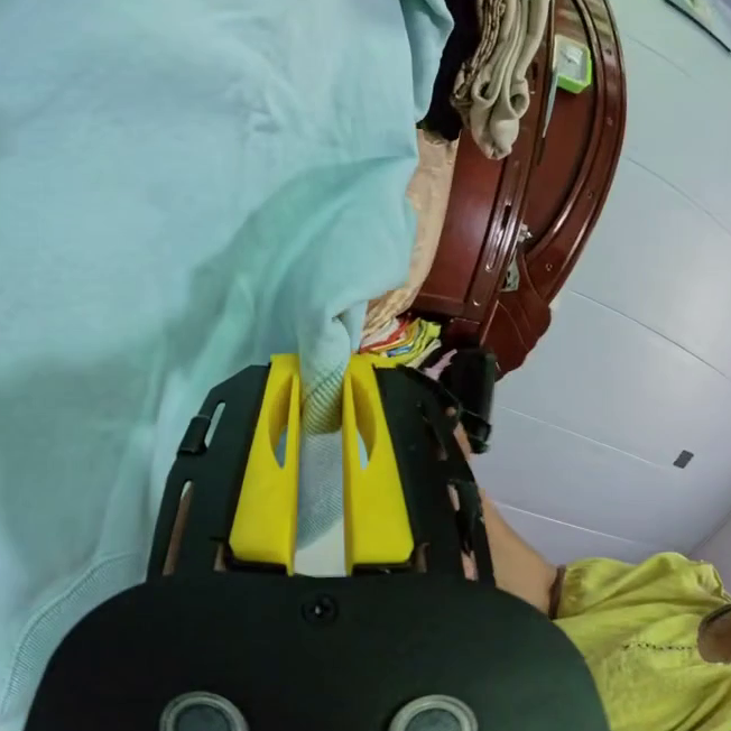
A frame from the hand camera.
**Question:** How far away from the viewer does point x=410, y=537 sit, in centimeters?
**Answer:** 6.7cm

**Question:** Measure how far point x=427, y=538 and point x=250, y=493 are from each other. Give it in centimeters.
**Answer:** 4.3cm

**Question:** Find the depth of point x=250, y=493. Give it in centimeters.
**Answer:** 7.0cm

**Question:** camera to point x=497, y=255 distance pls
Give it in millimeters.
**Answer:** 930mm

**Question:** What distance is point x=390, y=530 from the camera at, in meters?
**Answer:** 0.068m

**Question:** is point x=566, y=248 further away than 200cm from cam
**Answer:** no

